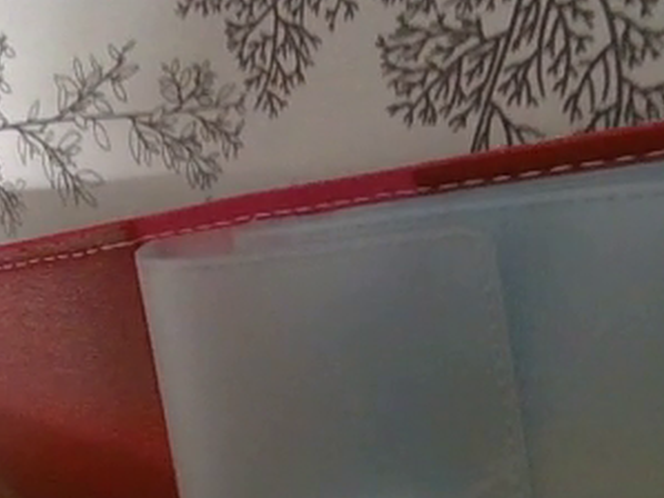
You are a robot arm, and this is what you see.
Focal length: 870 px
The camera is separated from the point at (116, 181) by 13.3 cm.
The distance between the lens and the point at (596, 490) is 9.0 cm.
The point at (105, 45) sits 13.0 cm from the camera.
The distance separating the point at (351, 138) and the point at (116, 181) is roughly 4.5 cm.
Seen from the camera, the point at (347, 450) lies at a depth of 10.3 cm.
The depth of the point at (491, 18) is 9.5 cm.
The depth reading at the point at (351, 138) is 10.7 cm.
